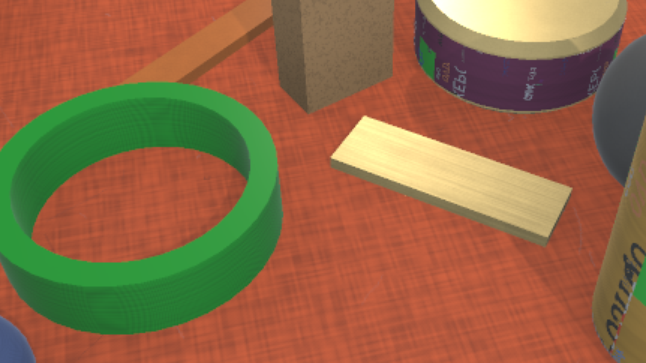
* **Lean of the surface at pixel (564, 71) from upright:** 0 deg
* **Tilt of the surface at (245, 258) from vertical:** 0 deg
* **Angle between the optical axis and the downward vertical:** 45 deg
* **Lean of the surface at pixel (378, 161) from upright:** 90 deg
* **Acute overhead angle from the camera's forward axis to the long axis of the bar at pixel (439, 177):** 58 deg
